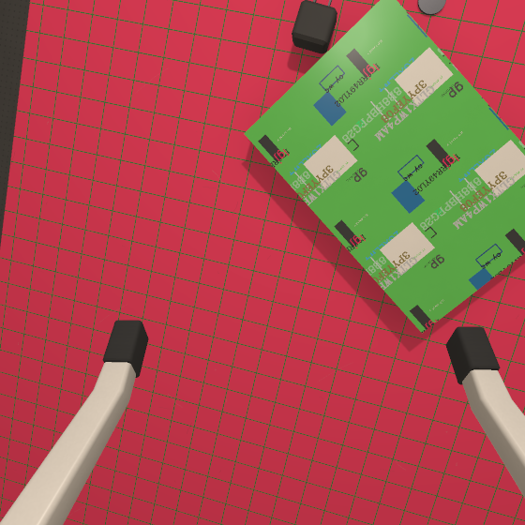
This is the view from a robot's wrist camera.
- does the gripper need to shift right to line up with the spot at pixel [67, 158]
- Nope.
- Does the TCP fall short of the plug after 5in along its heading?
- Yep.
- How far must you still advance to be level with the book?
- 8.6in.
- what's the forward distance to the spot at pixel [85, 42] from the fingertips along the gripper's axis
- 13.3in.
